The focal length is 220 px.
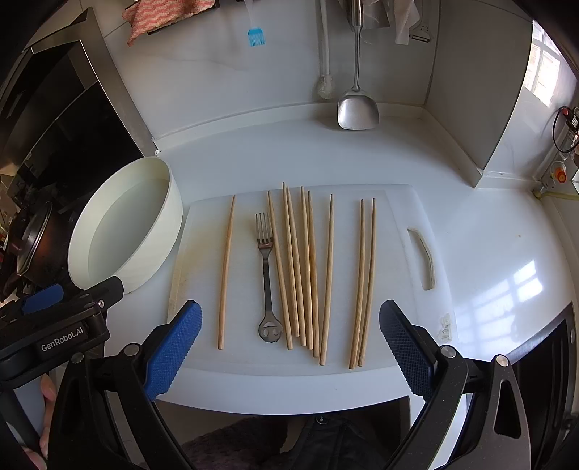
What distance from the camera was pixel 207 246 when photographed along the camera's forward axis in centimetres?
32.3

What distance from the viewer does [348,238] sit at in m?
0.30

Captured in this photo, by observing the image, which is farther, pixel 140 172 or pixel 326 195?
pixel 140 172

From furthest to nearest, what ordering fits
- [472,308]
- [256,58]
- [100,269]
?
[256,58], [100,269], [472,308]

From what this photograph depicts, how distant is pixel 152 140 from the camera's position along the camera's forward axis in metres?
0.48

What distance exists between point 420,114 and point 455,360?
2.100ft

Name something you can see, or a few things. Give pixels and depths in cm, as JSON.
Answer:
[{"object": "round cream basin", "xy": [170, 217], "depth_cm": 30.8}, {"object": "fork", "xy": [267, 275], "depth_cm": 28.5}, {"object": "cutting board", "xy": [398, 231], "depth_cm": 29.9}, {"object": "desk", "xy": [452, 174], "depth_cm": 36.3}]

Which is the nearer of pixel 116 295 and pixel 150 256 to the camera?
pixel 116 295

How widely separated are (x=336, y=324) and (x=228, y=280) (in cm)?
15.2

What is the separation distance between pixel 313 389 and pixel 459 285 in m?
0.25

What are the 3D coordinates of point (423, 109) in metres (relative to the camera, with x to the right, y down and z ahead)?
(0.358, -0.370, 0.435)

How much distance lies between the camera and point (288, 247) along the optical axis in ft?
0.97

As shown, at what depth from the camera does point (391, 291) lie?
259 millimetres

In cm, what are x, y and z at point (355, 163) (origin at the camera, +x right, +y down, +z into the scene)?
(12.1, -15.7, 38.8)

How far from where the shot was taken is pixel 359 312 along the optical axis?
248mm

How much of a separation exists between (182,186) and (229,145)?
0.471 ft

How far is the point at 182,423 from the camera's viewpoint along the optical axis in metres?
0.23

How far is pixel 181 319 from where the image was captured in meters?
0.09
